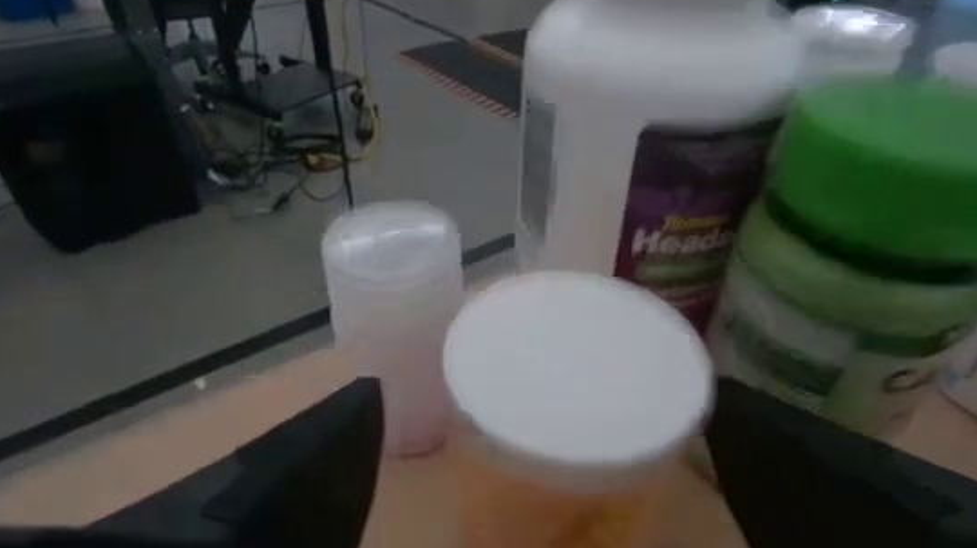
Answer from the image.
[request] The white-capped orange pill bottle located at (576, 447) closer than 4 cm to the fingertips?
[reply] yep
